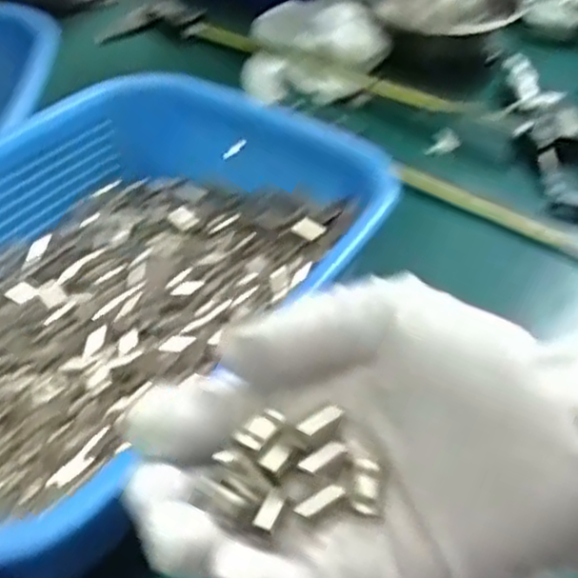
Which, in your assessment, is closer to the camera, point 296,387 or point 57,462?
point 296,387

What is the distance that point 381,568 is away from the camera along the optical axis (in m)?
0.22

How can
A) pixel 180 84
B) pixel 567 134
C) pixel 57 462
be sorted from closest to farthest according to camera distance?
pixel 57 462 → pixel 180 84 → pixel 567 134

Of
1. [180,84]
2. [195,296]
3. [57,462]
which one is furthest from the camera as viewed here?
[180,84]

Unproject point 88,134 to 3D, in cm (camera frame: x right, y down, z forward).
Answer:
(-12.6, -9.7, 46.3)

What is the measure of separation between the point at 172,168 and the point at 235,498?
0.30 m

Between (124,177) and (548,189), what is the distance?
0.905ft

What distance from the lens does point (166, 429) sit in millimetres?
209

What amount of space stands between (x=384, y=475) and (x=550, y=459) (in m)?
0.04

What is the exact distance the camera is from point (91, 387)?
33.3 cm

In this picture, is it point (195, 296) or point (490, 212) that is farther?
point (490, 212)

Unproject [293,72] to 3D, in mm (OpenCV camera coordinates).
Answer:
(3, -178, 619)

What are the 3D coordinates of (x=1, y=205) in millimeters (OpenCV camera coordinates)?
(-168, -49, 429)

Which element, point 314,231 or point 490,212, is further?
point 490,212

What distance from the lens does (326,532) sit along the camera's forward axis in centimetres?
21.9

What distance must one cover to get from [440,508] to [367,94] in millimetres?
436

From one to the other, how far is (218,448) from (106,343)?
155mm

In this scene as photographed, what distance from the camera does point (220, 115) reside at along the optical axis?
45.4cm

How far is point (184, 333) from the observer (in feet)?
1.18

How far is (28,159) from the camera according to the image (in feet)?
1.46

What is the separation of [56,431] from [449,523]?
178 millimetres

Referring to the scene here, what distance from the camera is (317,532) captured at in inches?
8.61

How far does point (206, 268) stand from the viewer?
0.42 meters
